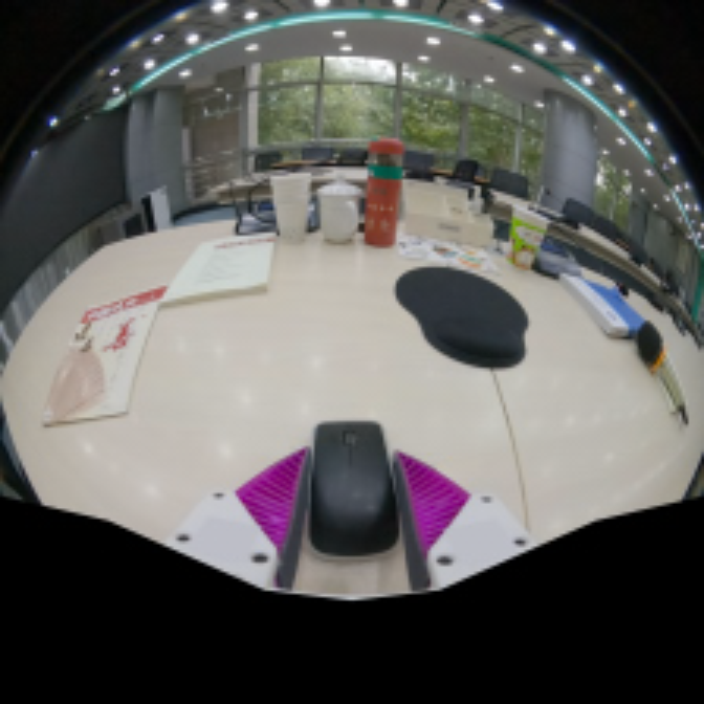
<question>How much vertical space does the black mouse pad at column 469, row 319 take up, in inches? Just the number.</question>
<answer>0.6</answer>
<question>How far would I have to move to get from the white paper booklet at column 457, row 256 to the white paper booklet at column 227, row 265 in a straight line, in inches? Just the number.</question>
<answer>17.4</answer>
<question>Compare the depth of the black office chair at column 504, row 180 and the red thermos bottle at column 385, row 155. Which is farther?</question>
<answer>black office chair</answer>
